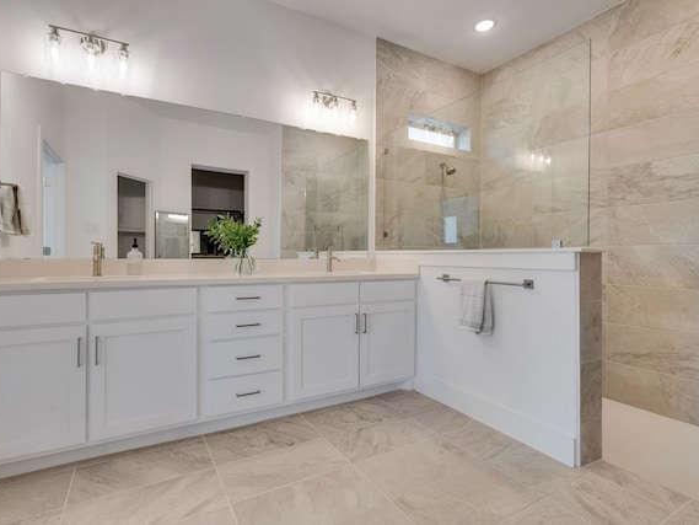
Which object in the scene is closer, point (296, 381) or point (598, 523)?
point (598, 523)

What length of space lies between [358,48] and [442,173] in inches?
47.9

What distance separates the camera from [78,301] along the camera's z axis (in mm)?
1584

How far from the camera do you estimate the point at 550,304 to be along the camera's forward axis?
183 cm

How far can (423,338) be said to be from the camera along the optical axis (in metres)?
2.59

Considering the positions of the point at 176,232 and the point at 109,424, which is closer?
the point at 109,424

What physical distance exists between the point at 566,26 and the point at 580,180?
1.38 meters

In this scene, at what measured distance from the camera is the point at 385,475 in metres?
1.62

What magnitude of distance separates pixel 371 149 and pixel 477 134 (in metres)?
0.94

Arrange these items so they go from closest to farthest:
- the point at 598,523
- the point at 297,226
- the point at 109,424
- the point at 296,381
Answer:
the point at 598,523 → the point at 109,424 → the point at 296,381 → the point at 297,226

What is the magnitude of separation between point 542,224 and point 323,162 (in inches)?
64.4

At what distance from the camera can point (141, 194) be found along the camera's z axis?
213cm

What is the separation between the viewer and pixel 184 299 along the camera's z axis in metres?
1.82

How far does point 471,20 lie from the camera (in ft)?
9.18

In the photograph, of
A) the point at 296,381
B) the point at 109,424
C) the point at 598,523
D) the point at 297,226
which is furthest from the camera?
the point at 297,226

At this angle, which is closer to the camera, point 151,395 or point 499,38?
point 151,395

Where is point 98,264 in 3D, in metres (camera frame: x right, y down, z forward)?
(-1.36, 0.01, 1.95)

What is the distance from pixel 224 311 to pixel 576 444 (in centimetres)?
179

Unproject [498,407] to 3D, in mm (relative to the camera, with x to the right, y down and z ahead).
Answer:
(818, 801, 2073)

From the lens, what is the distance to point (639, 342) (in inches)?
98.2

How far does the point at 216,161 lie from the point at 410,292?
5.15ft

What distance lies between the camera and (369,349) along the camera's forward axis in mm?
2409

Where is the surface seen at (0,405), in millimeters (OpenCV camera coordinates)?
(-1414, 577, 1439)
